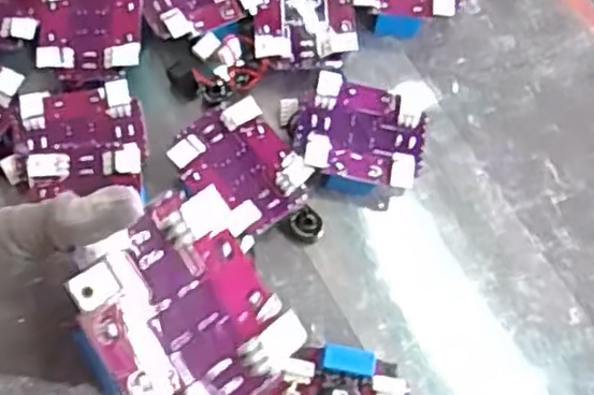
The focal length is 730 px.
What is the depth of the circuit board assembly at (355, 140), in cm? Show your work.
Edge pixels: (281, 122), (427, 122)
True size ≈ 11.8 cm
Size in the image = 427 - 281 = 146 px
Distance = focal length × true size / size in the image = 730 × 11.8 / 146 = 59.0 cm
